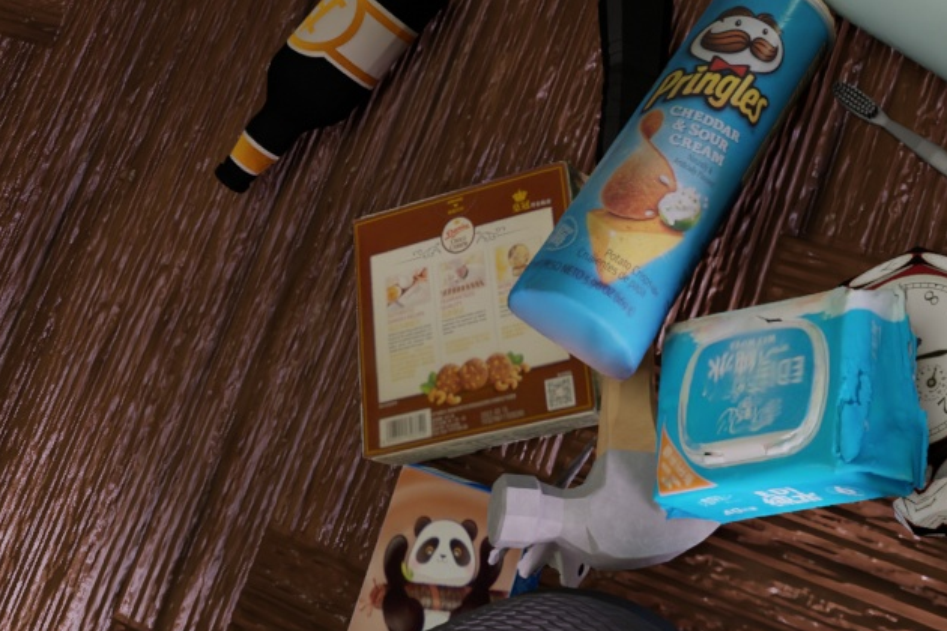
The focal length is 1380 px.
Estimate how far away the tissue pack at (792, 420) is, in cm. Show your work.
Edges: (657, 415), (927, 415)
Actual span ≈ 12.4 cm
Span in pixels = 927 − 657 = 270 px
Depth = focal length × actual span / span in pixels = 1380 × 12.4 / 270 = 63.4 cm
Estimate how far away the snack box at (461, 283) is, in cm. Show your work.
Edges: (476, 185), (476, 450)
Actual span ≈ 15.1 cm
Span in pixels = 450 − 185 = 265 px
Depth = focal length × actual span / span in pixels = 1380 × 15.1 / 265 = 78.6 cm
